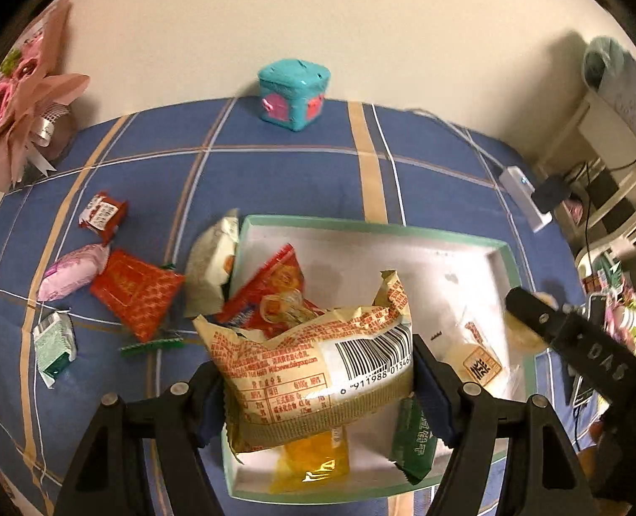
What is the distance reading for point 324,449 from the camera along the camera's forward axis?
0.462 feet

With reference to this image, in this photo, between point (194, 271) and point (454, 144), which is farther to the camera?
point (454, 144)

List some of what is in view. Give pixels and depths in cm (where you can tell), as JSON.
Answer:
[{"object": "clear-wrapped snack", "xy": [474, 355]}, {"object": "teal cube box", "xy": [292, 94], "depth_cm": 27.8}, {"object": "yellow packet", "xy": [311, 461]}, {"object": "red packet", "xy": [269, 288], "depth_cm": 18.1}, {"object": "beige snack packet", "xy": [311, 360], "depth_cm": 7.7}, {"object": "green packet", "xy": [413, 440], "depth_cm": 13.8}]

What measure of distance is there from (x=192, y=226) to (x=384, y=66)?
38.8 cm

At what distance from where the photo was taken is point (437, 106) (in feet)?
1.294

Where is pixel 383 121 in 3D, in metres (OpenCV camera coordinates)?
(0.106, -0.226, 0.374)

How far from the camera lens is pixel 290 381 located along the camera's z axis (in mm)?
73

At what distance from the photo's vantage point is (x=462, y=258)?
26.5 centimetres

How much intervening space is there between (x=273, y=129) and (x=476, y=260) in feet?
1.050

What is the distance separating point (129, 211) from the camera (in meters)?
0.245

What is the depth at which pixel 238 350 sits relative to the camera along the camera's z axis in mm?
79

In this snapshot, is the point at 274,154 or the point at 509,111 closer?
the point at 274,154

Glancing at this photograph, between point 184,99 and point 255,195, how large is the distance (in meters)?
0.297

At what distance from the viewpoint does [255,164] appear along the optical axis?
0.954ft

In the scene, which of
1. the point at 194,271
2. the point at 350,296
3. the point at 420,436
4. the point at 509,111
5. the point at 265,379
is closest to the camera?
the point at 265,379

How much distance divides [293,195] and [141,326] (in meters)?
0.198

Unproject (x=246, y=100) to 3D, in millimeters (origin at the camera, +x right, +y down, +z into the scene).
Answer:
(-122, -270, 370)

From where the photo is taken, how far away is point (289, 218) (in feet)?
0.742
